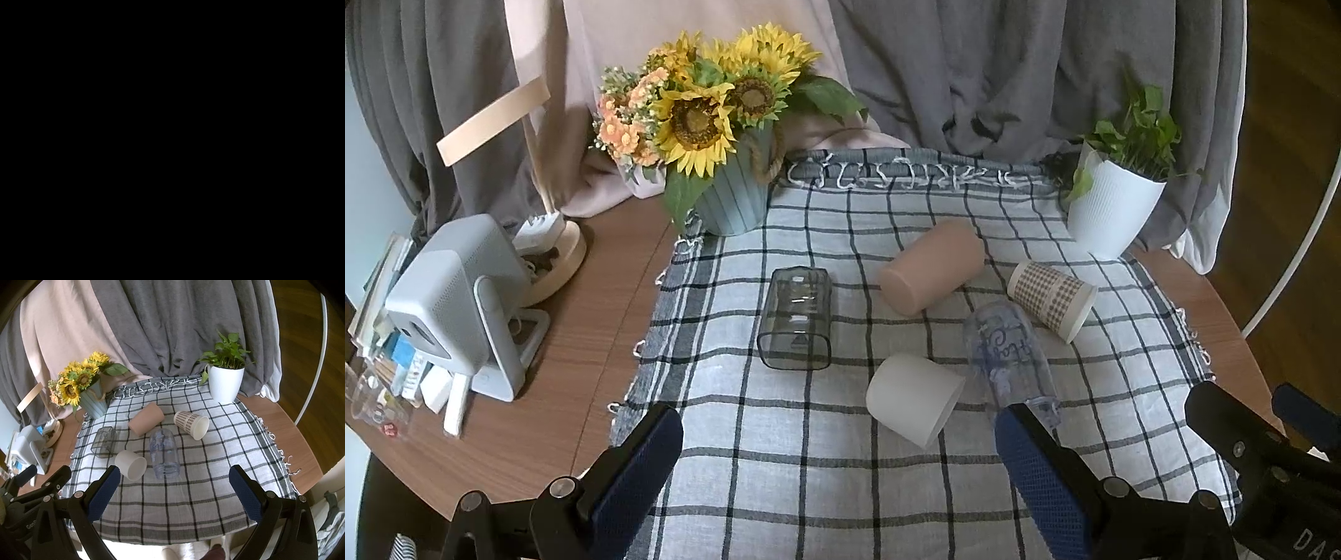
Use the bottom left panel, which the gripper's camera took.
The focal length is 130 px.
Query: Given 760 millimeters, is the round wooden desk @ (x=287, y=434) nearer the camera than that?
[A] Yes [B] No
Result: A
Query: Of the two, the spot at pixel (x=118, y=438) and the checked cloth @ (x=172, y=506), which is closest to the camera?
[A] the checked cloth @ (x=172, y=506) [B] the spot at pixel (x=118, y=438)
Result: A
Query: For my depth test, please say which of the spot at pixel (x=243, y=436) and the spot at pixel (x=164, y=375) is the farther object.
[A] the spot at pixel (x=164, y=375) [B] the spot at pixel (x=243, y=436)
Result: A
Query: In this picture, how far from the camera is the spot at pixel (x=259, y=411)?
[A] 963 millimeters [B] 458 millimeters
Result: B
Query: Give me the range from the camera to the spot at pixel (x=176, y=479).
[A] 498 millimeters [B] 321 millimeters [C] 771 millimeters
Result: B
